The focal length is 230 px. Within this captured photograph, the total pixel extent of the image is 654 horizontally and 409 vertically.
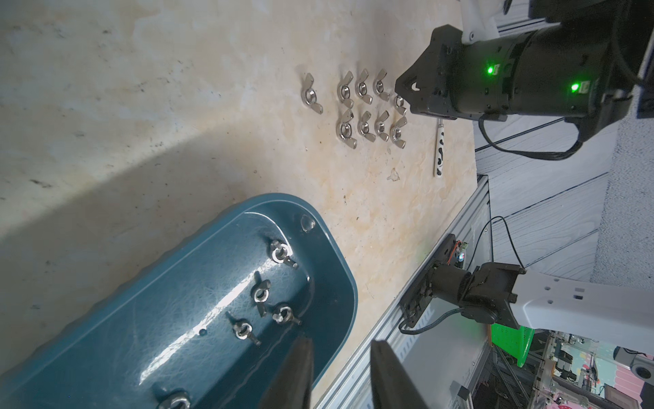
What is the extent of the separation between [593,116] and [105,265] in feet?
1.142

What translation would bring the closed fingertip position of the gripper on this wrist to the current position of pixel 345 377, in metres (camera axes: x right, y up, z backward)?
(0.019, -0.173, -0.241)

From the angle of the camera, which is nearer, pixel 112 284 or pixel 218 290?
pixel 112 284

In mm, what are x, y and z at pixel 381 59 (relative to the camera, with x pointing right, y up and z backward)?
(62, 185, -292)

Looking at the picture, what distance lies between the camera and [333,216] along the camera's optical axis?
0.277m

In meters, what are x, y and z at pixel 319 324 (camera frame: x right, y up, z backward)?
(-0.014, -0.109, -0.241)

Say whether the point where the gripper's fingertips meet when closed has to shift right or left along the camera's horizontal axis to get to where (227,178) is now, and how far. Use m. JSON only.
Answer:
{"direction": "left", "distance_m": 0.090}

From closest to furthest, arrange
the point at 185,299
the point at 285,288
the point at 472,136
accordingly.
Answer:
1. the point at 185,299
2. the point at 285,288
3. the point at 472,136

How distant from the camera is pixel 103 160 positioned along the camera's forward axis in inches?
5.79

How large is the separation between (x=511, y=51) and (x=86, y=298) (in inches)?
13.59

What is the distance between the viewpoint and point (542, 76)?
163 mm

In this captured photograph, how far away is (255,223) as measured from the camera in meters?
0.213

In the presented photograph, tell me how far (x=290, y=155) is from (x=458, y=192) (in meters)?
0.415

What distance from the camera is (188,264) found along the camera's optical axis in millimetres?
183

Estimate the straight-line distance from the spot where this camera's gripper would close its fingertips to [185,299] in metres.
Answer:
0.151

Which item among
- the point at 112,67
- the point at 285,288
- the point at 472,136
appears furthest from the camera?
the point at 472,136

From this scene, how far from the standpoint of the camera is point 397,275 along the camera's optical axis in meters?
0.388

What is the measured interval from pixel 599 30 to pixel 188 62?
0.887 feet

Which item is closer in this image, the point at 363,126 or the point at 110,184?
the point at 110,184

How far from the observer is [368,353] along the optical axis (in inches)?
14.23

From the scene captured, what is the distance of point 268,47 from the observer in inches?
7.98

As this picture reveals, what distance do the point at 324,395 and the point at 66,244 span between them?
0.313m

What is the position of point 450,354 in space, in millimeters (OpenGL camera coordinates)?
(304, -339, -593)

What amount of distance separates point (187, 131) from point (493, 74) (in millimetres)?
246

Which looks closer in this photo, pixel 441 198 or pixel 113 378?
pixel 113 378

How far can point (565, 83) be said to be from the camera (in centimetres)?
15.5

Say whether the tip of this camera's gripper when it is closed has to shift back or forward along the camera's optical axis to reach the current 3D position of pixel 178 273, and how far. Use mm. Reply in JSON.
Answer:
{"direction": "forward", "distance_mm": 85}
